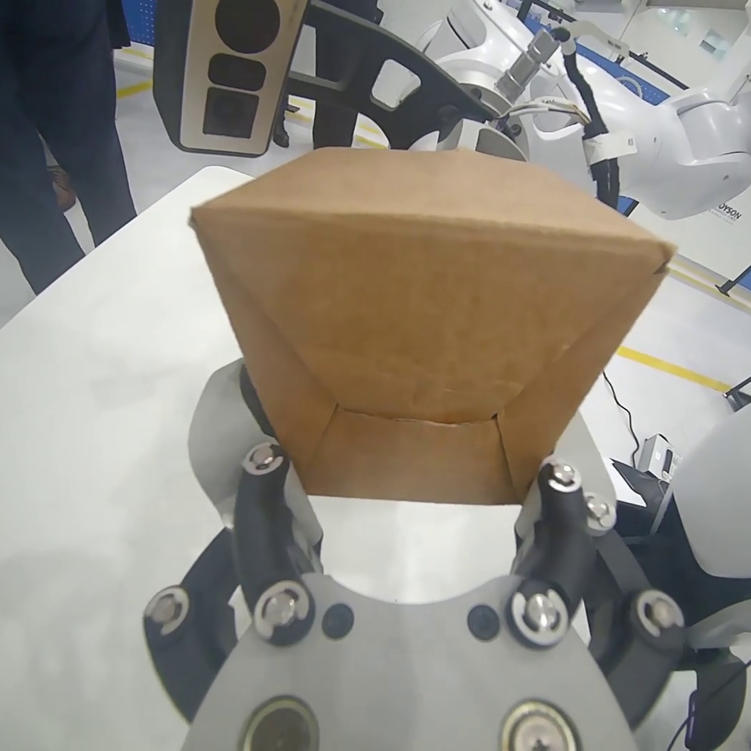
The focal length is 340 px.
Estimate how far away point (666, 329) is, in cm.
221.5
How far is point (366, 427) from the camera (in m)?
0.092
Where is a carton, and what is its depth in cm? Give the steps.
Pixel: (426, 313)
Edges: (227, 313), (624, 335)
Size in the image = sqrt((624 - 227)^2 + (335 - 313)^2) = 398 px
Real size: about 7.7 cm
Distance from the camera = focal length * real size / size in the image = 340 * 7.7 / 398 = 6.6 cm
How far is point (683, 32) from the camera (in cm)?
294.4
